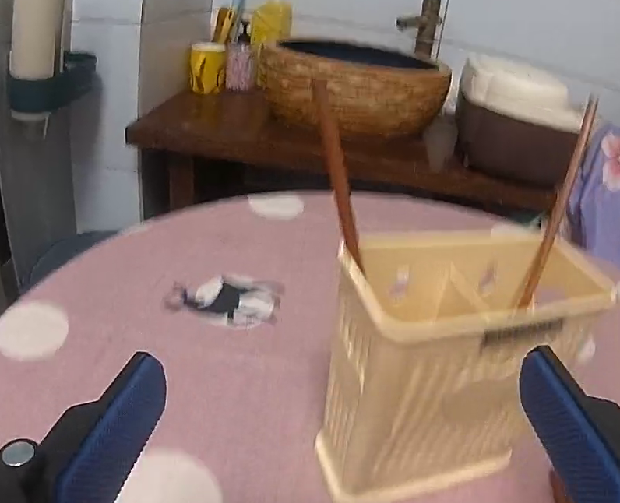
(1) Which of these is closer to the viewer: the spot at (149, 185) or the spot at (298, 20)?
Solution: That would be the spot at (149, 185).
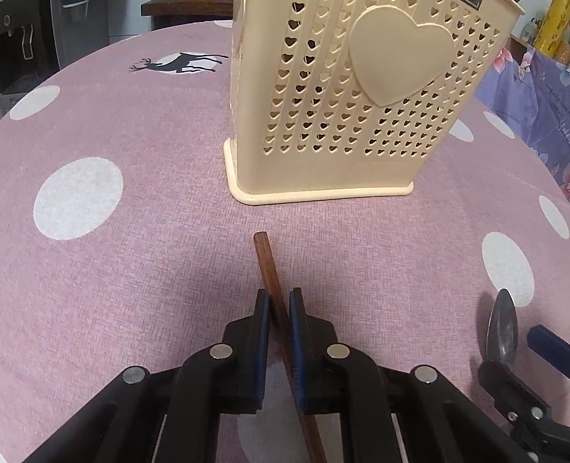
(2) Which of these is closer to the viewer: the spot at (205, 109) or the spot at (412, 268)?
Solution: That would be the spot at (412, 268).
